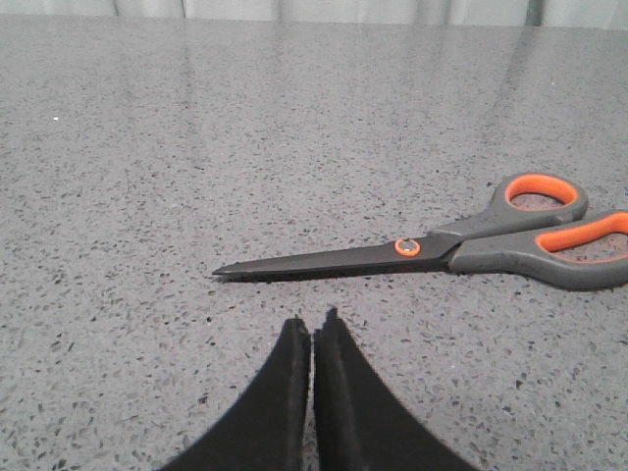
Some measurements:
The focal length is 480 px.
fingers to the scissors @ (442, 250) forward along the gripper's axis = 91 mm.
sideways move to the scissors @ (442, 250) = 56 mm to the right.
